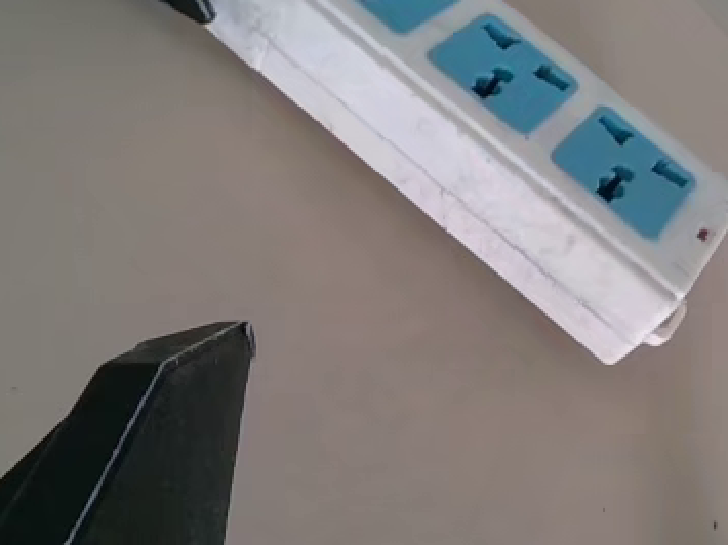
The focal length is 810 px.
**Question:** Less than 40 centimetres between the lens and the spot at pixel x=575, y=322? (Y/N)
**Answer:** Y

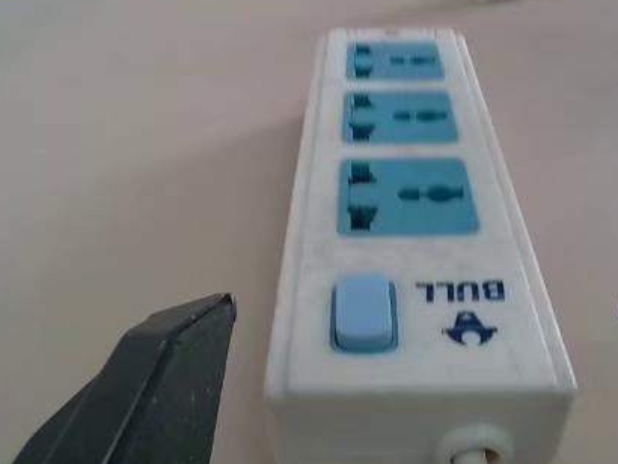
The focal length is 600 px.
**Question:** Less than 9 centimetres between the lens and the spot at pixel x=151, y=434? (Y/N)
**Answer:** Y

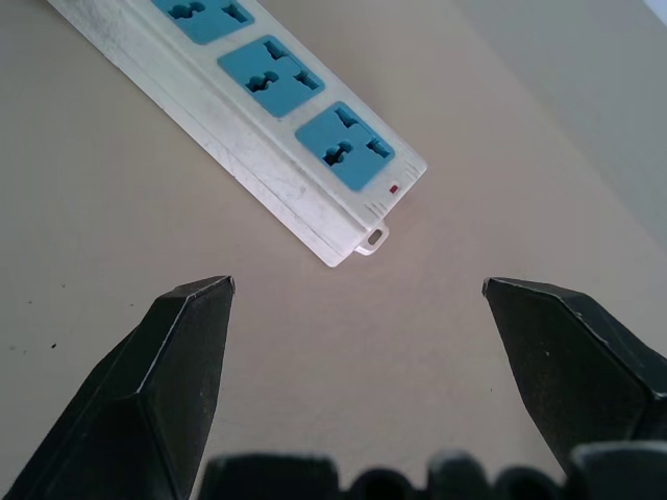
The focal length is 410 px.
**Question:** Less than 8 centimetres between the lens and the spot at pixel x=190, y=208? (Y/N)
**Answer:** N

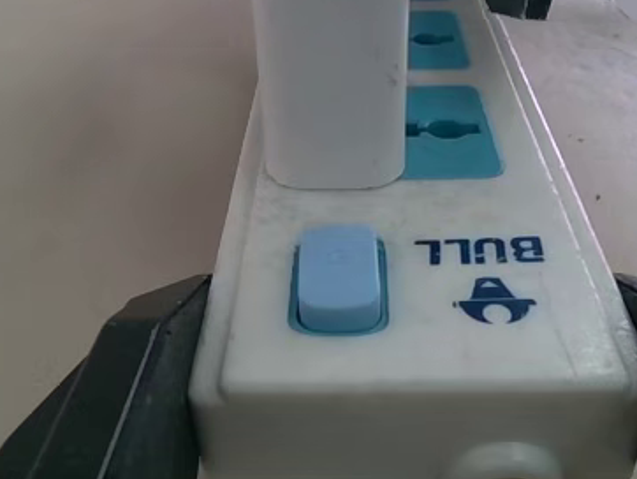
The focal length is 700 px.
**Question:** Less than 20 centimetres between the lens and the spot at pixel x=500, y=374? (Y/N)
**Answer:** Y

